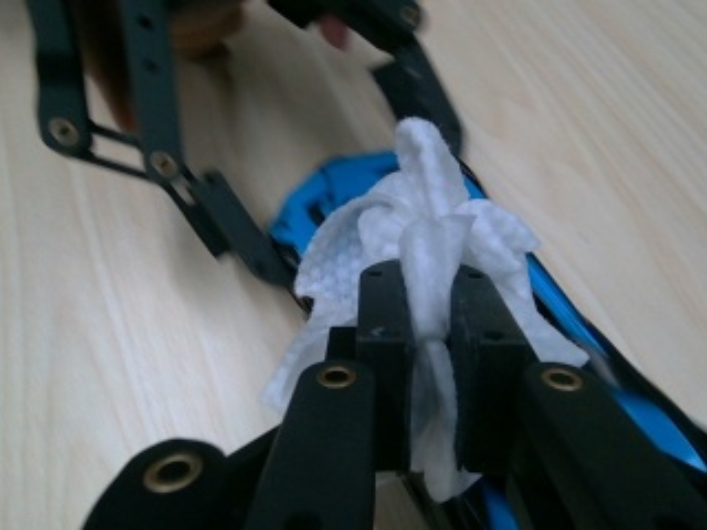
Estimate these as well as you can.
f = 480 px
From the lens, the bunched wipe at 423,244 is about 9.9cm away.
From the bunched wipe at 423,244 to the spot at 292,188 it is 9.0cm.
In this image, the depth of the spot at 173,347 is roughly 14.9cm.
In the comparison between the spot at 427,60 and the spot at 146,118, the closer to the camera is the spot at 146,118.
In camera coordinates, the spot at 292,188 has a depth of 17.7cm.
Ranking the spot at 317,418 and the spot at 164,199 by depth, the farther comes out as the spot at 164,199.
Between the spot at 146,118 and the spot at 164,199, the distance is 5.9cm.
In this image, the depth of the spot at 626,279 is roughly 16.2cm.
